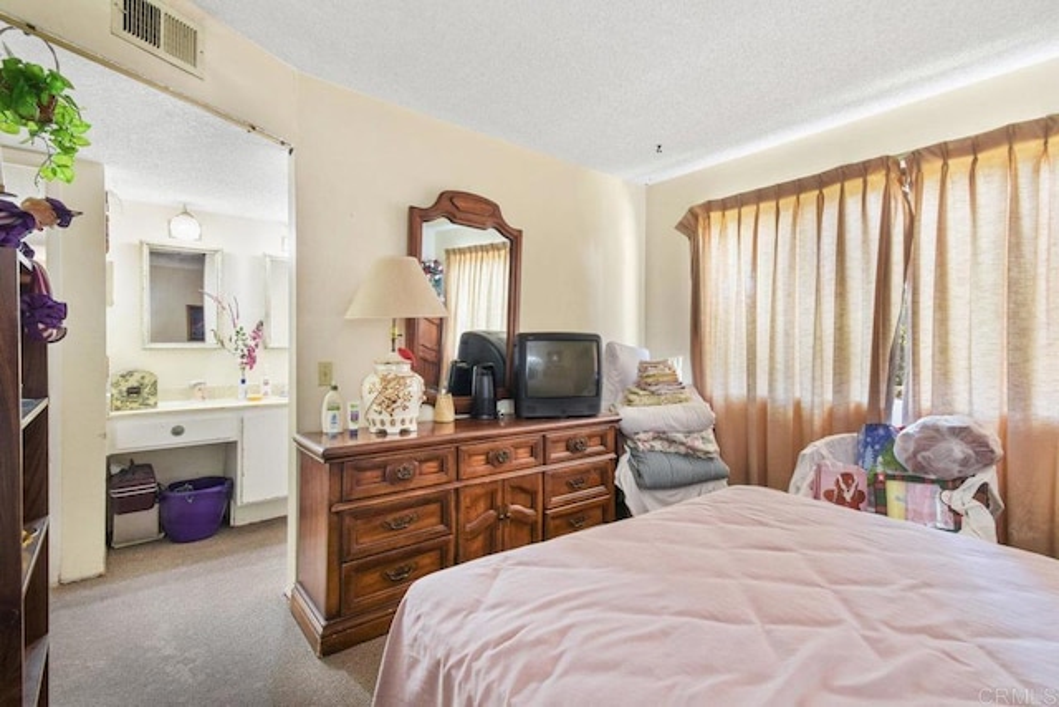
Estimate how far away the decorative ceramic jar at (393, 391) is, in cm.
212.3
